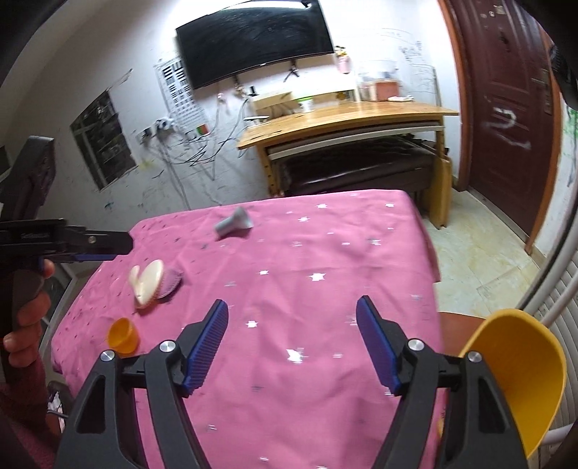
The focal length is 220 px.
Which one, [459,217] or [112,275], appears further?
[459,217]

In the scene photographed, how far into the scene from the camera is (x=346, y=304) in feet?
0.560

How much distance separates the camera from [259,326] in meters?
0.176

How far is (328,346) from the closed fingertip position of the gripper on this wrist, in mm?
49

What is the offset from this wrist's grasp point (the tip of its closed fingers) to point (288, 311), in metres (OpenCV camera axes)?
(-0.002, 0.019, 0.051)

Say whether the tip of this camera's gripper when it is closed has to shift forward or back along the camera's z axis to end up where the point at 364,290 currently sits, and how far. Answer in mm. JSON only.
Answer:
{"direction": "forward", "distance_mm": 46}

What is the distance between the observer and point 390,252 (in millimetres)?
198

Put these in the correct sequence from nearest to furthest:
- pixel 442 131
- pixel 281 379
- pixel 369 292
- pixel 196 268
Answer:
1. pixel 281 379
2. pixel 369 292
3. pixel 196 268
4. pixel 442 131

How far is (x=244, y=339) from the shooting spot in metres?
0.169

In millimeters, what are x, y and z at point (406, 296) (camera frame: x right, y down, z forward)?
(94, 41, 158)

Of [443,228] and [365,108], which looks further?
[443,228]

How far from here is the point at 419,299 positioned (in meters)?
0.152

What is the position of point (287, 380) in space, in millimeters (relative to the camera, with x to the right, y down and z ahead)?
(-2, 94, 134)

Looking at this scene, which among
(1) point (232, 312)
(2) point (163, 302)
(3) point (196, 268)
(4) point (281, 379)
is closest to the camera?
(4) point (281, 379)

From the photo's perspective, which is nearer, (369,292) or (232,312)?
(369,292)

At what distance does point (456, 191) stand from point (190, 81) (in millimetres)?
2208

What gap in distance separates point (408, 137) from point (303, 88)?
0.785m

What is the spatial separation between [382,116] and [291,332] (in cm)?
97.7

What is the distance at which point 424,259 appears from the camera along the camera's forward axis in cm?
18.5

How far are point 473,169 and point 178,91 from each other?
2.330 m

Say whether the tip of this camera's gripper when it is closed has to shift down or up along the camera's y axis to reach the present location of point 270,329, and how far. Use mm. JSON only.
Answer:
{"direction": "down", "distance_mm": 32}

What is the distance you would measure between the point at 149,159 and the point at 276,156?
1205 millimetres

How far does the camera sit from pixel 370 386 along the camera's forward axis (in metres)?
0.115

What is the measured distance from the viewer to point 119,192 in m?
1.507

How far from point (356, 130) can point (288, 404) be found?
101.2cm

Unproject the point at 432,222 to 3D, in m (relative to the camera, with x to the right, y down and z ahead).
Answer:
(0.957, -0.155, 1.264)

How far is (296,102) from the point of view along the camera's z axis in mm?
1276
